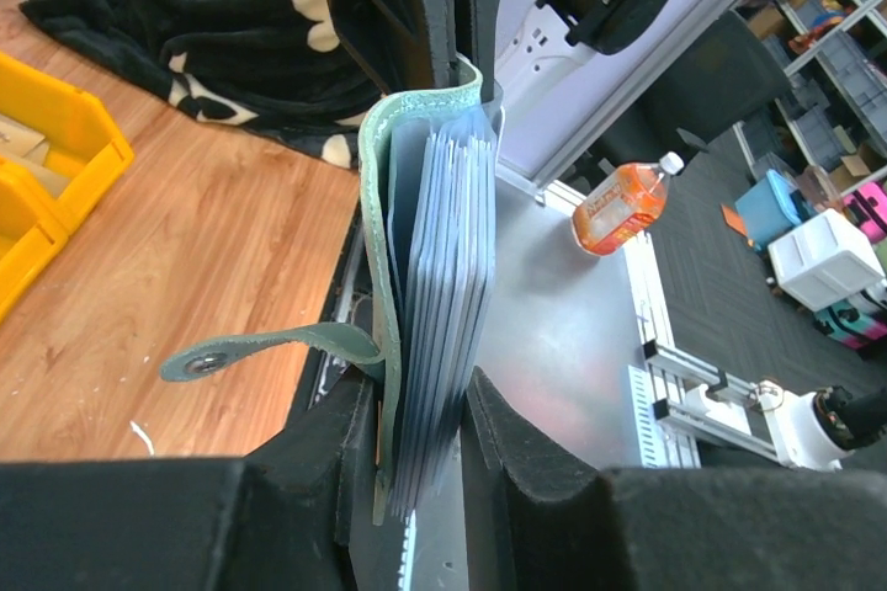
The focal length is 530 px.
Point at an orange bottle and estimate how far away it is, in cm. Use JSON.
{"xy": [622, 206], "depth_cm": 85.8}
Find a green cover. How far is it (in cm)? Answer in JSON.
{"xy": [365, 350], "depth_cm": 13.2}
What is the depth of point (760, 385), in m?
0.948
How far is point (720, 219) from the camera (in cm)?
373.4
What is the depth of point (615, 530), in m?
0.038
